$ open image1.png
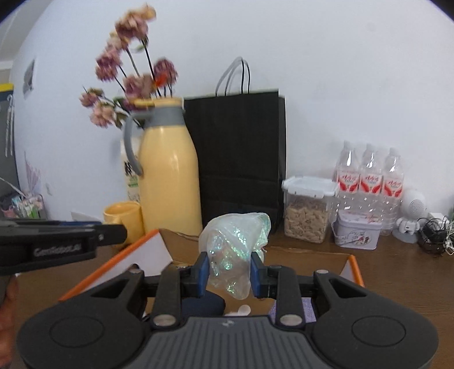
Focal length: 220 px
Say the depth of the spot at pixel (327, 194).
roughly 392 mm
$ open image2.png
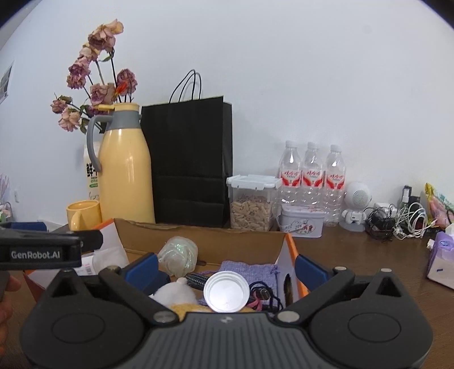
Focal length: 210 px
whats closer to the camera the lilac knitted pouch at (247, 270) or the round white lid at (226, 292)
the round white lid
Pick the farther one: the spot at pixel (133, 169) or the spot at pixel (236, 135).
the spot at pixel (236, 135)
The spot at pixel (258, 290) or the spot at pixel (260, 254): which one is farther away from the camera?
the spot at pixel (260, 254)
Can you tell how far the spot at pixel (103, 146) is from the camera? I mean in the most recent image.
roughly 400 mm
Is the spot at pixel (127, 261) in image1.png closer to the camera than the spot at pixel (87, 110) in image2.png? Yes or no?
yes
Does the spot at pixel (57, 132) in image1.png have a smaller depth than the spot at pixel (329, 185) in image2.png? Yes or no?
no
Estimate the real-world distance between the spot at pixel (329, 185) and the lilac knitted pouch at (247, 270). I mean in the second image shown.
roughly 336 mm
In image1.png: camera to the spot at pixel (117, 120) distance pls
roughly 523 mm
